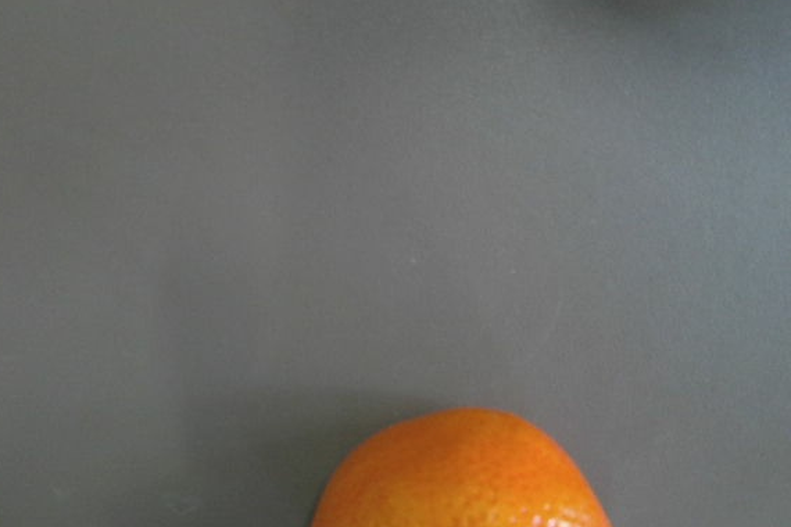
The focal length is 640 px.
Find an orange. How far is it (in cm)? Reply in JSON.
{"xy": [460, 494], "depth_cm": 12.5}
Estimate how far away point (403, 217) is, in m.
0.173
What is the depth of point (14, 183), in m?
0.175
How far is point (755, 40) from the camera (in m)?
0.171
